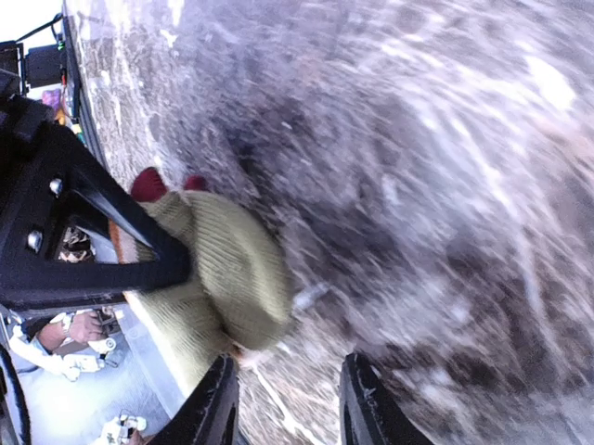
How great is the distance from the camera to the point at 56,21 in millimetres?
346

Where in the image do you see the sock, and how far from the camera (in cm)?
(237, 278), 10.7 cm

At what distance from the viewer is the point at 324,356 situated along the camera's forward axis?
0.338ft

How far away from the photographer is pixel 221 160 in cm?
11.5

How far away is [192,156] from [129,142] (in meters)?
0.10

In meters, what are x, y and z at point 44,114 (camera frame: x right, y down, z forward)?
(-0.085, -0.038, 0.084)

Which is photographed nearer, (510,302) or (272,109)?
(510,302)

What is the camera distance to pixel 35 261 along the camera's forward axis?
3.07 inches

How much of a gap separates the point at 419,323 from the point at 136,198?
115 mm

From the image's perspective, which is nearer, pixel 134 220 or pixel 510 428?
pixel 510 428

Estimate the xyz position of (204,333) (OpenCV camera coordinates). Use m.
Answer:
(-0.031, 0.041, 0.109)

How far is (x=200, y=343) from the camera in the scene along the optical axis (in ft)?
0.35

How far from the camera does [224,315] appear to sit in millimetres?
115

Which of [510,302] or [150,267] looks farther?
[150,267]

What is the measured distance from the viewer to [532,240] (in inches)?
1.84

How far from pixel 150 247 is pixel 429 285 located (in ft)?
0.33

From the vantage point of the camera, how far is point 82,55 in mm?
283

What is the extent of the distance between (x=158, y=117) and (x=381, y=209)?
0.13 m
